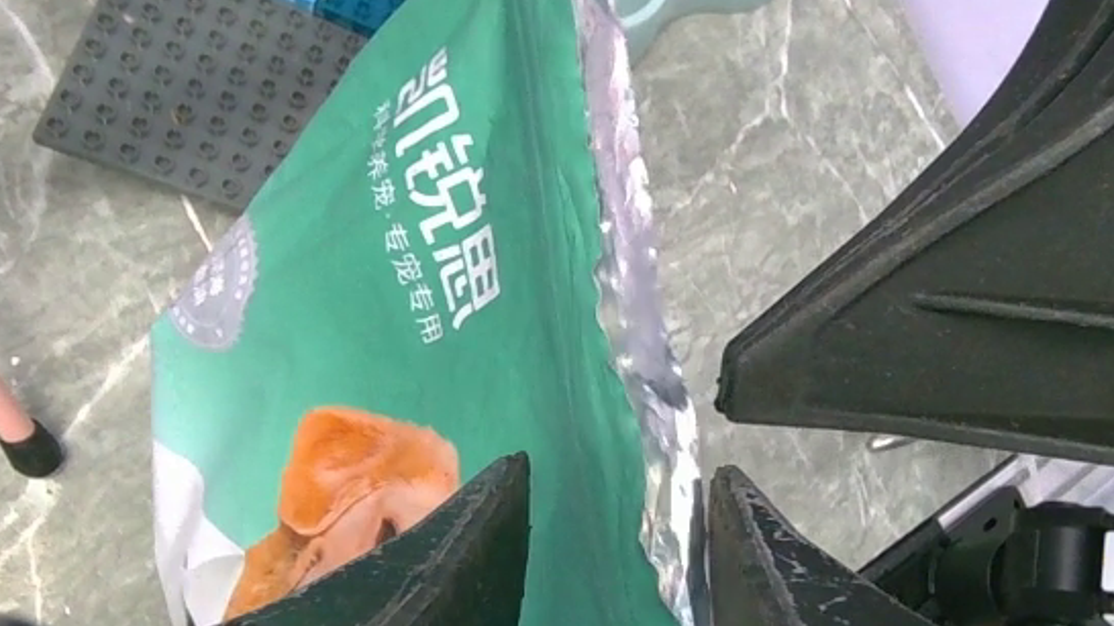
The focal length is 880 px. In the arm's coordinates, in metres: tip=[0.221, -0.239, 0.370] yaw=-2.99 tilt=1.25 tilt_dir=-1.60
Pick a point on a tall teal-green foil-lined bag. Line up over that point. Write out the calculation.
Tall teal-green foil-lined bag: at (407, 333)
Going straight down, the gripper lands at: (618, 478)
Offset right in the image ~ -0.025 m
Offset up in the image ~ 0.042 m
Image right, in the arm's axes = (cos(yaw), sin(yaw)) = (cos(-2.99), sin(-2.99)) = (-0.989, -0.151)
Image up, in the arm's axes = (-sin(yaw), cos(yaw)) = (0.151, -0.989)
Move = offset right * image right + offset up * image up = -0.025 * (-0.989, -0.151) + 0.042 * (0.151, -0.989) = (0.031, -0.038) m
New position = tip + move = (0.221, -0.239) + (0.031, -0.038) = (0.252, -0.277) m
Length of the move = sqrt(0.031**2 + (-0.038)**2) = 0.049 m
Lined up to begin with (within 0.02 m)? 0.049 >= 0.02, so no
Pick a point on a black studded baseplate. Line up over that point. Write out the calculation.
Black studded baseplate: at (203, 72)
Going straight down, the gripper lands at: (618, 478)
Offset right in the image ~ -0.093 m
Offset up in the image ~ 0.262 m
Image right, in the arm's axes = (cos(yaw), sin(yaw)) = (cos(-2.99), sin(-2.99)) = (-0.989, -0.151)
Image up, in the arm's axes = (-sin(yaw), cos(yaw)) = (0.151, -0.989)
Move = offset right * image right + offset up * image up = -0.093 * (-0.989, -0.151) + 0.262 * (0.151, -0.989) = (0.132, -0.245) m
New position = tip + move = (0.221, -0.239) + (0.132, -0.245) = (0.353, -0.484) m
Length of the move = sqrt(0.132**2 + (-0.245)**2) = 0.278 m
Lined up to begin with (within 0.02 m)? 0.278 >= 0.02, so no
